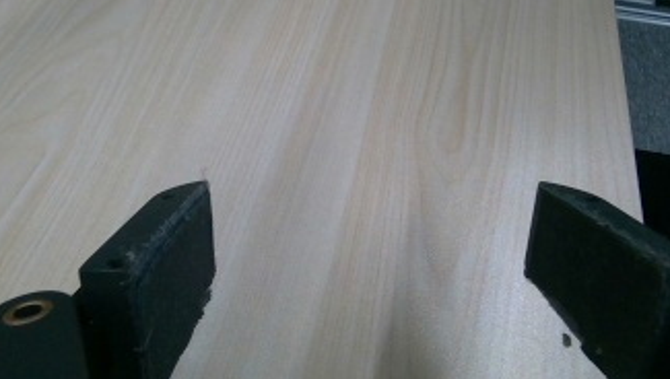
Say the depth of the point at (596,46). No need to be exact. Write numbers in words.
Two hundred six millimetres

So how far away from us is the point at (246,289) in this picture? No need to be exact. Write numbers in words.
One hundred fifty-one millimetres

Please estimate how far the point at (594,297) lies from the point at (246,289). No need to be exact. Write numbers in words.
One hundred five millimetres

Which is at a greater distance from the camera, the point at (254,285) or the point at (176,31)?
The point at (176,31)

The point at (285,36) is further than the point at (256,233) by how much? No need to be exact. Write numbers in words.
Fifty millimetres

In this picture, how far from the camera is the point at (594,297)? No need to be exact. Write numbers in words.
Eighty millimetres

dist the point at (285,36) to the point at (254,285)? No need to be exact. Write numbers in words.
One hundred twenty-one millimetres

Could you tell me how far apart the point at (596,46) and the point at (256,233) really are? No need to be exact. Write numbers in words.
One hundred seventy-seven millimetres

